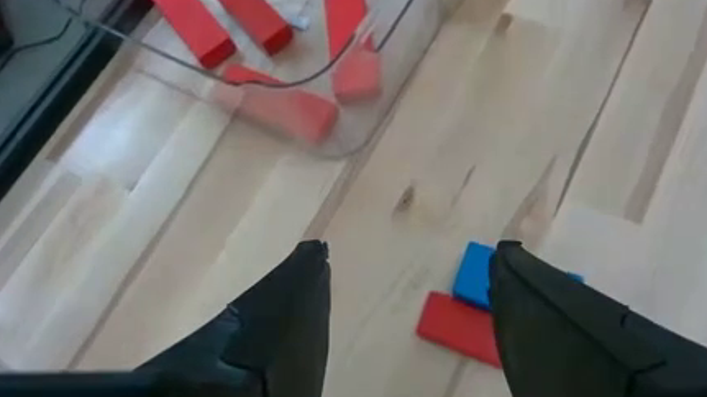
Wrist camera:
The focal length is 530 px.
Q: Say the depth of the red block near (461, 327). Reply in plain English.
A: Looking through the camera, the red block near (461, 327) is about 282 millimetres away.
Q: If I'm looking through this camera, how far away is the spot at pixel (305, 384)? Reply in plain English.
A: The spot at pixel (305, 384) is at a depth of 81 millimetres.
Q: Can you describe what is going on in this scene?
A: Two dark gripper fingers come in from the bottom of the view, with a blue block and a red block partly hidden behind the right one. Toward the top left, a clear container holds several red blocks. Everything sits over pale wood, with a dark edge in the upper left corner.
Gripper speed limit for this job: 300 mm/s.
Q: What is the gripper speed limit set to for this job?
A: The gripper speed limit is set to 300 mm/s.
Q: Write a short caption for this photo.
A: A gripper reaches toward red and blue blocks on a tabletop, near a clear container of more blocks.
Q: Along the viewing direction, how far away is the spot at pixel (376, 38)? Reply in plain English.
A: The depth at the spot at pixel (376, 38) is 301 millimetres.
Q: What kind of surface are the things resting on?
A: They are resting on a light wooden surface with visible grain.
